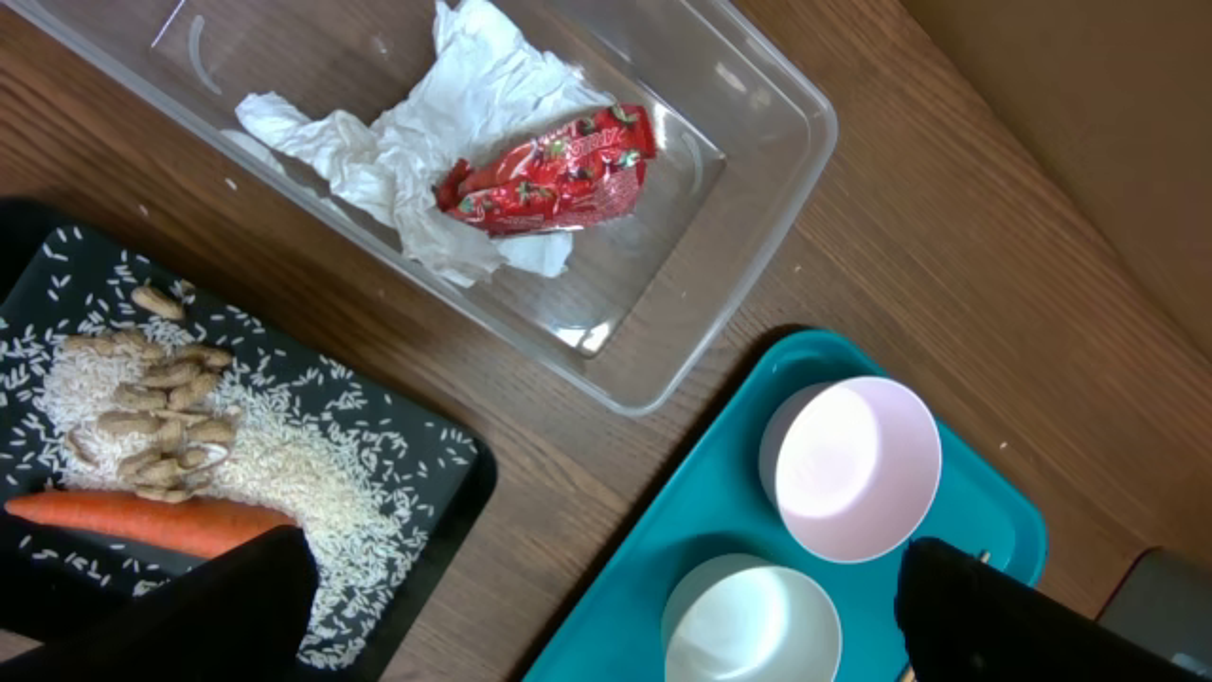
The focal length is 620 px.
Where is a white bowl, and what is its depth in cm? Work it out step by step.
Location: (750, 626)
Edge pixels: (663, 617), (837, 617)
Size in the image = 837 - 663 = 174 px
Real size ≈ 11.5 cm
Distance from the camera = focal length · real size / size in the image = 620 · 11.5 / 174 = 41.0 cm
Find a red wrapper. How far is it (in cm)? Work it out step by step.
Location: (561, 182)
Edge pixels: (451, 215), (654, 148)
Size in the image = √((654 - 451)² + (215 - 148)²) = 214 px
Real size ≈ 11.3 cm
Distance from the camera = focal length · real size / size in the image = 620 · 11.3 / 214 = 32.7 cm
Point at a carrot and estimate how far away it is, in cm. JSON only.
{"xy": [199, 527], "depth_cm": 32.2}
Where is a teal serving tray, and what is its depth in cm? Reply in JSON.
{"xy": [709, 518], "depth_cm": 41.6}
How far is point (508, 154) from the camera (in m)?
0.306
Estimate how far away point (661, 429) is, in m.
0.403
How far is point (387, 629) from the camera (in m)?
0.366
